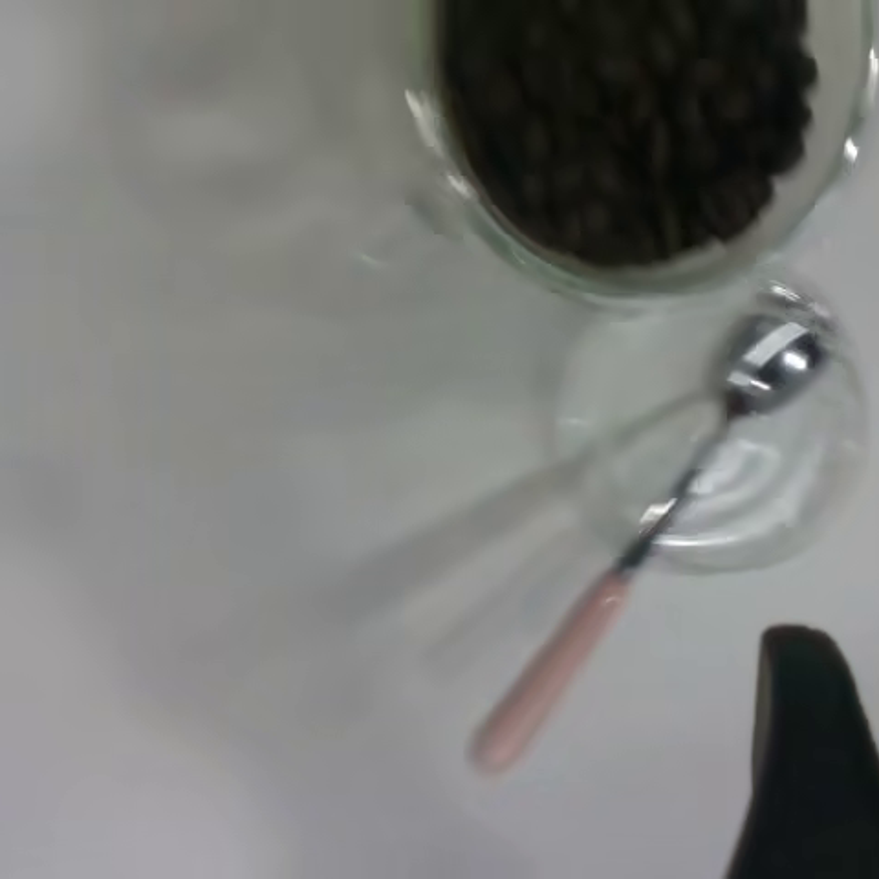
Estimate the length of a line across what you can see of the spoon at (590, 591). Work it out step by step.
Physical span: about 16.0 cm
Endpoints: (473, 743), (798, 323)
Span in pixels = sqrt((798 - 473)^2 + (743 - 323)^2) = 531 px
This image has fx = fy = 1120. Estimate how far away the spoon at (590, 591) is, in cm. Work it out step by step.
Distance = focal length * physical span / span in pixels = 1120 * 16.0 / 531 = 33.7 cm
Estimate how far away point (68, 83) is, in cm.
25.6
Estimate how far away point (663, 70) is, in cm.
22.9
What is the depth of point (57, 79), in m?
0.255
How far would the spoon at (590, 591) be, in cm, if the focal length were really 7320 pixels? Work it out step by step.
Distance = focal length * physical span / span in pixels = 7320 * 16.0 / 531 = 220.6 cm
